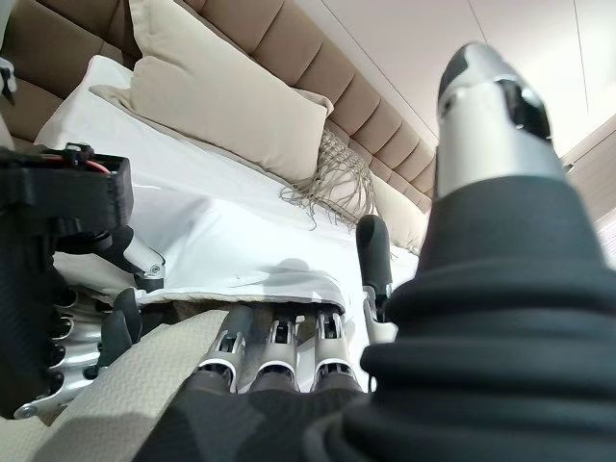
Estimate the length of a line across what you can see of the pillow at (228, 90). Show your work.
Real span ~ 56.4 cm
Endpoints: (143, 53), (322, 131)
Apparent span = sqrt((322 - 143)**2 + (131 - 53)**2) = 195 px
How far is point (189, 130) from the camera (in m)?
0.715
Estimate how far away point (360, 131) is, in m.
1.320
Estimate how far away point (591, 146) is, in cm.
190.6
